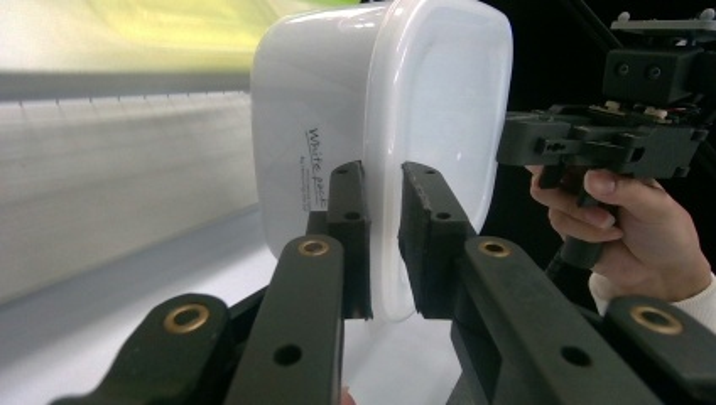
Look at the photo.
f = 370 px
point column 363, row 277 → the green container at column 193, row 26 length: 7 inches.
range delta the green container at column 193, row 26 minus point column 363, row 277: 4 inches.
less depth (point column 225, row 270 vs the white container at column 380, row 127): The white container at column 380, row 127.
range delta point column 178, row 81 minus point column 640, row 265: -3 inches.
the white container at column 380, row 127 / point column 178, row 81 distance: 5 inches.
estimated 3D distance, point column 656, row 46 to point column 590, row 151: 4 inches.
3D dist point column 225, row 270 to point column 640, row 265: 13 inches.
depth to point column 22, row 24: 5 inches.
